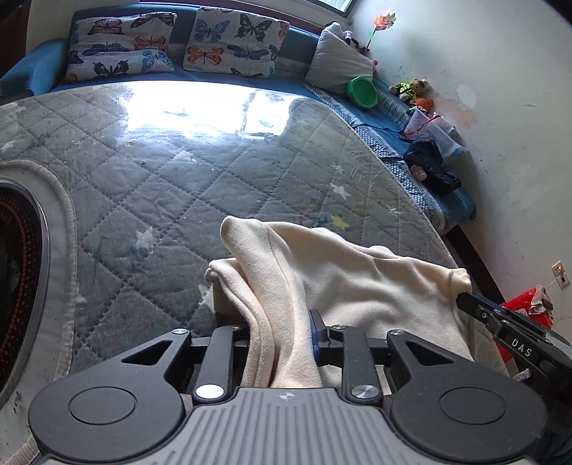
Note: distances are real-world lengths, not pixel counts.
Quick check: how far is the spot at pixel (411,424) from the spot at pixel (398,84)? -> Around 2361 mm.
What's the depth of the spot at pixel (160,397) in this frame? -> Close to 56 mm.
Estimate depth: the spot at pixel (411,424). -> It's about 49 mm away.
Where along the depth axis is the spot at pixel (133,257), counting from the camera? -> About 176 mm.
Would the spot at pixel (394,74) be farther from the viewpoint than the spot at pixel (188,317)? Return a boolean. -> true
